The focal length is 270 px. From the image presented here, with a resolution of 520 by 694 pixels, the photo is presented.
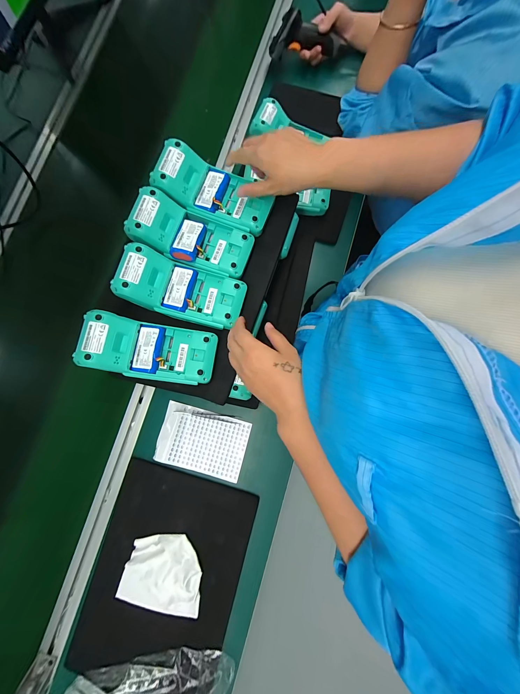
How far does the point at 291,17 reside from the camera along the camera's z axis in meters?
0.537

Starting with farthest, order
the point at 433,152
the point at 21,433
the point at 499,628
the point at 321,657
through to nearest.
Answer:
the point at 321,657
the point at 21,433
the point at 433,152
the point at 499,628

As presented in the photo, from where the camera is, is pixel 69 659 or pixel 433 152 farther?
pixel 69 659

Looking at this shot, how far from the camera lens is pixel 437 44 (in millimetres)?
370

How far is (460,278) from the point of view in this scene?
0.507ft

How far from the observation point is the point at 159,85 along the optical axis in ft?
3.232

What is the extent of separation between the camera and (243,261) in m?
0.395

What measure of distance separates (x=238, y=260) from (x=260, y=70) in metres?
0.551

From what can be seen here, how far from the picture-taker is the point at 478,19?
1.081 feet

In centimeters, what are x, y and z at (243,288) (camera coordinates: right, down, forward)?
(-2.5, -8.6, 38.8)

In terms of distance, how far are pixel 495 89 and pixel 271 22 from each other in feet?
1.811

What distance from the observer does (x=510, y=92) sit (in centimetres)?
24.1

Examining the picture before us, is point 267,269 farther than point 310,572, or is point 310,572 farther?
point 310,572

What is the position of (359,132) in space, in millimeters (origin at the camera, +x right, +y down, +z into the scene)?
(185, -398, 495)

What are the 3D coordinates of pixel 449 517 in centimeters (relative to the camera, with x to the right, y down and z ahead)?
(9.9, 8.9, 13.9)

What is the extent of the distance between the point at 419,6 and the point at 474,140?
294 millimetres

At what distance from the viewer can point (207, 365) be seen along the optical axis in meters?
0.369

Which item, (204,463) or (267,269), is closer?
(267,269)

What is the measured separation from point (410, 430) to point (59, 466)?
133.2 cm

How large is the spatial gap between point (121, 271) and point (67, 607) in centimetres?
59.5

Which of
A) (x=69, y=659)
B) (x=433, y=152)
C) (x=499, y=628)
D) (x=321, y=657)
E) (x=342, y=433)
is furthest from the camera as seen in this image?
(x=321, y=657)

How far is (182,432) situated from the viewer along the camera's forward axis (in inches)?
19.89

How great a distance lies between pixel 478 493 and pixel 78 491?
1308 millimetres
